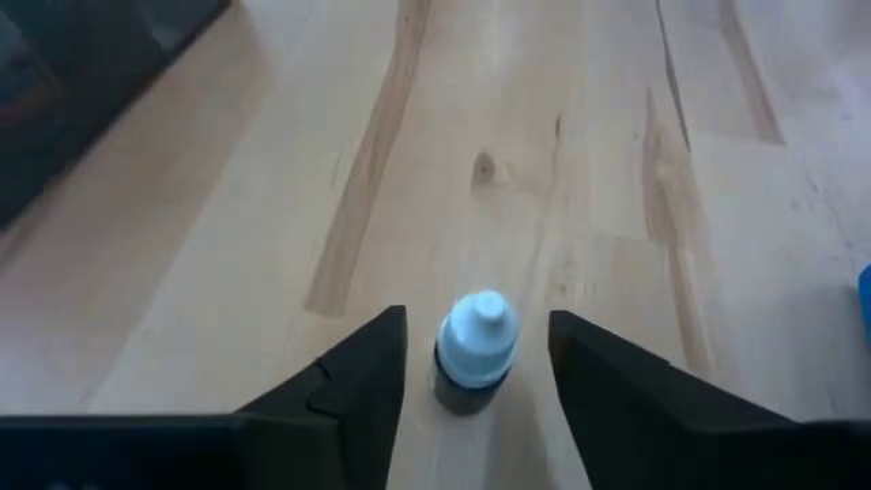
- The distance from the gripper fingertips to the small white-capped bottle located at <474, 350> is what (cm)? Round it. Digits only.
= 1
